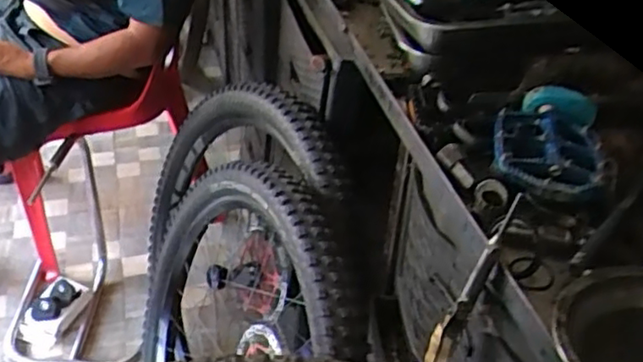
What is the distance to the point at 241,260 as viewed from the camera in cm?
128.3

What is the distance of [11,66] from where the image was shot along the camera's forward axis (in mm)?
1291

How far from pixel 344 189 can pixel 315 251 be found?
166mm

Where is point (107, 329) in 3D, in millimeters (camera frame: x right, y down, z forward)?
(-503, 348, 1543)

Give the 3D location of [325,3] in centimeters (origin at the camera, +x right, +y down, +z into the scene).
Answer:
(0.5, -23.1, 85.7)

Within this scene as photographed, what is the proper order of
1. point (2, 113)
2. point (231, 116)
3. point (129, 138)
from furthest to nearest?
1. point (129, 138)
2. point (2, 113)
3. point (231, 116)

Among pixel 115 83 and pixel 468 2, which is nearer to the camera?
pixel 468 2

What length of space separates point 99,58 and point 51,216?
2.143 ft

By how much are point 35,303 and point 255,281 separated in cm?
64.5

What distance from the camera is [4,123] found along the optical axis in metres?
1.305

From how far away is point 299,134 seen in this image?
1002 mm

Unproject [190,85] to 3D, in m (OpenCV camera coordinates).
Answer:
(-0.461, -0.336, 2.321)

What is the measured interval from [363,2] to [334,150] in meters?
0.219

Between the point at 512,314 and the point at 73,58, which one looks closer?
the point at 512,314

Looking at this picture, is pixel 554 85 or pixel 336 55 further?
pixel 336 55

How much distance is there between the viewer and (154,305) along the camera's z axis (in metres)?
1.271

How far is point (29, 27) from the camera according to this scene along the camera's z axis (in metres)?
1.361

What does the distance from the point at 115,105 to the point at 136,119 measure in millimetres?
62

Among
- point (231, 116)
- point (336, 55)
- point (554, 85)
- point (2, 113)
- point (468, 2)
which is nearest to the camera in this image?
point (554, 85)

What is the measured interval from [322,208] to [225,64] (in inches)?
61.55

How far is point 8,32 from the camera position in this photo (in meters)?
1.408

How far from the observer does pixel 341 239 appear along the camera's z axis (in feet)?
2.699

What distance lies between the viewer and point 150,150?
199.8 centimetres
